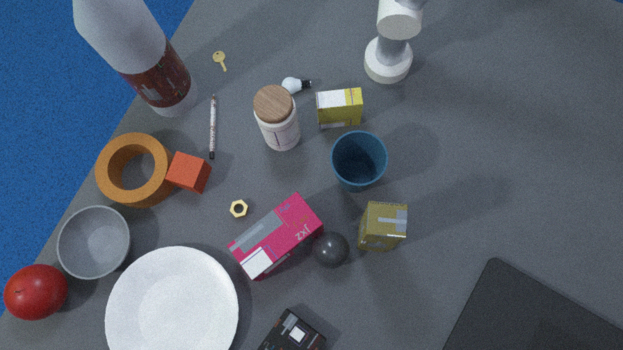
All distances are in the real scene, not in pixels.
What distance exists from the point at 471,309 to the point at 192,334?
41.8 cm

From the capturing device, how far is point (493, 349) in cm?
62.9

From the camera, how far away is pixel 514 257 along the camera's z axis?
0.673 metres

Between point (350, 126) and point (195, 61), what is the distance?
11.88 inches

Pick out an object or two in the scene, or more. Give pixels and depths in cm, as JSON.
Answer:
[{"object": "jar", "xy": [277, 117], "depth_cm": 60.6}, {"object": "bulb", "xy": [295, 84], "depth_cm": 73.7}, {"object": "plate", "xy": [172, 303], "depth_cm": 67.3}]

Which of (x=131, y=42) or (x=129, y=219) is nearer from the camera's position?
(x=131, y=42)

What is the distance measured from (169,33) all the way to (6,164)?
709 mm

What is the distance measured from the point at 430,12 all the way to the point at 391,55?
0.165 metres

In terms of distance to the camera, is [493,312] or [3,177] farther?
[3,177]

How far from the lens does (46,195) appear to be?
1441 millimetres

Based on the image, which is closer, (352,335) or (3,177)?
(352,335)

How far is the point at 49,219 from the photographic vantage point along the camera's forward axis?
55.86 inches

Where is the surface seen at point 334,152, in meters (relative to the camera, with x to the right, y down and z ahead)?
(0.034, -0.033, 0.638)

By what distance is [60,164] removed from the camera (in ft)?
4.812

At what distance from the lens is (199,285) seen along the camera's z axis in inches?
26.70

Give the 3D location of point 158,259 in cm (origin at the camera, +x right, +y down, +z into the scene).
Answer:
(-23.8, 13.1, 67.9)

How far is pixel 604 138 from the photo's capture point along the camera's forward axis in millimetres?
715

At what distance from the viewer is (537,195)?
27.39 inches
